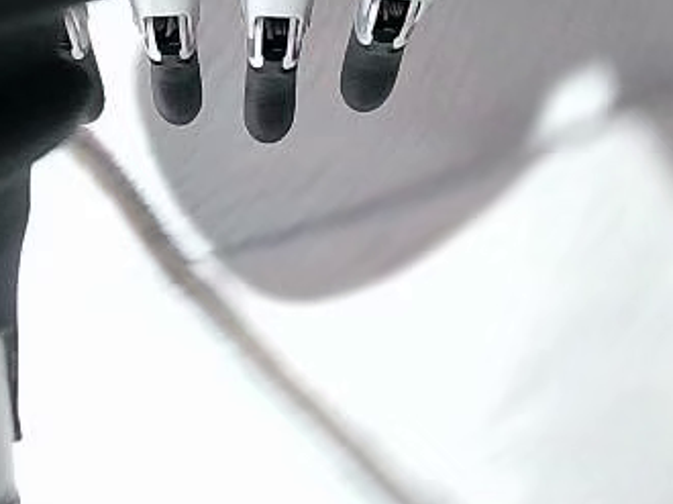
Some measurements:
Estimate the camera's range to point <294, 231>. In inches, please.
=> 11.2
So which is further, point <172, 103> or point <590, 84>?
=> point <590, 84>
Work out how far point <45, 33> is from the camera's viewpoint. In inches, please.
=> 2.2
